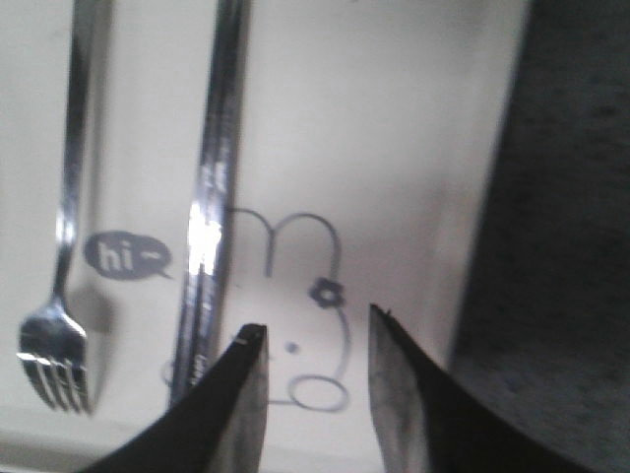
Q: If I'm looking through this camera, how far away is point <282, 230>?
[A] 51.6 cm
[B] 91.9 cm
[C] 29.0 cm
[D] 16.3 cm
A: [D]
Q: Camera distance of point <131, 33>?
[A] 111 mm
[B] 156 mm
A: [B]
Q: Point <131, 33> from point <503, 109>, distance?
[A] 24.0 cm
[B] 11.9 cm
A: [B]
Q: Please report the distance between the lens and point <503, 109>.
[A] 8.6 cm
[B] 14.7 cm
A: [B]
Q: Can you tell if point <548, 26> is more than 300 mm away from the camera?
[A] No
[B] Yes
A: [A]
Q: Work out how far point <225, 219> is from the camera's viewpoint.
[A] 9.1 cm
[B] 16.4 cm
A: [B]
